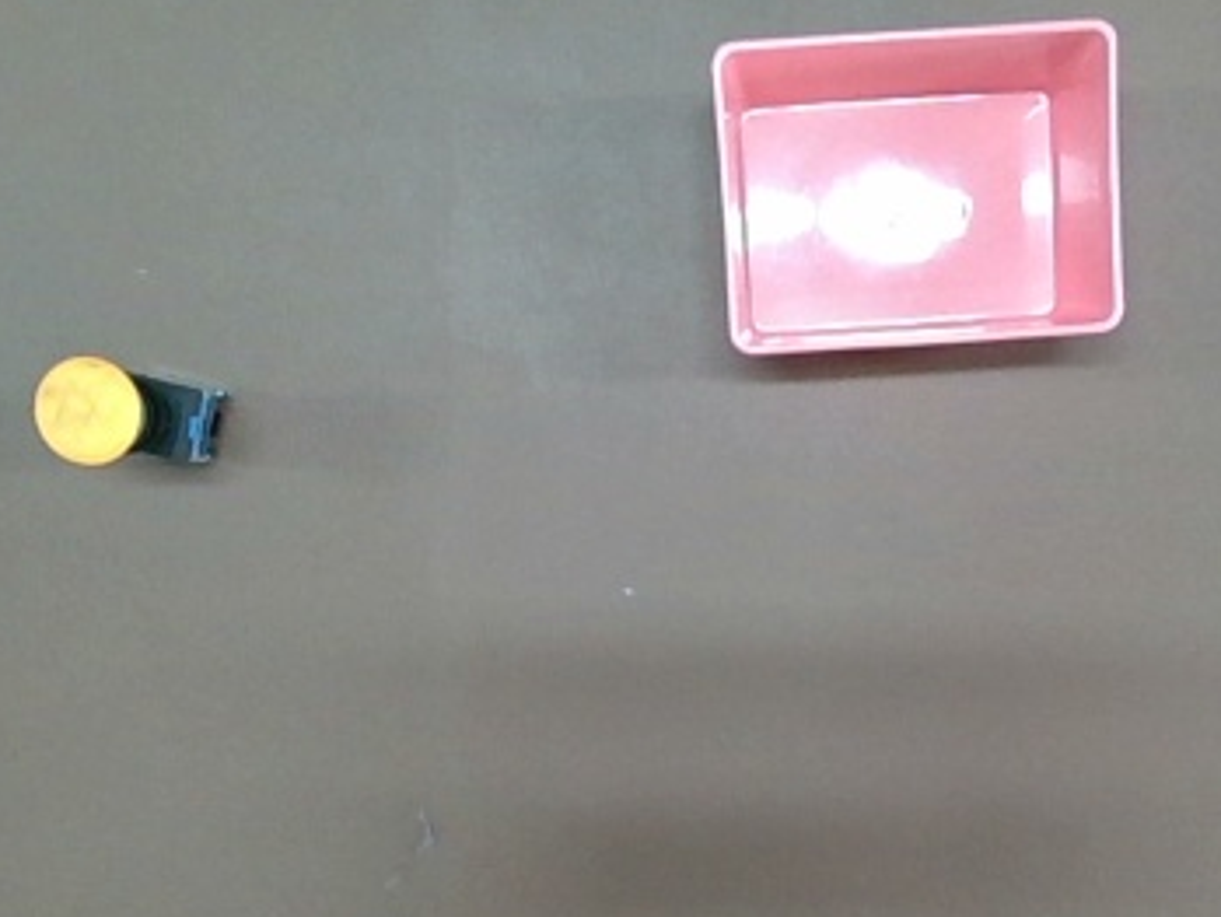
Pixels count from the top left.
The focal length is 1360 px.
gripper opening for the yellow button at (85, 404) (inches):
1.5
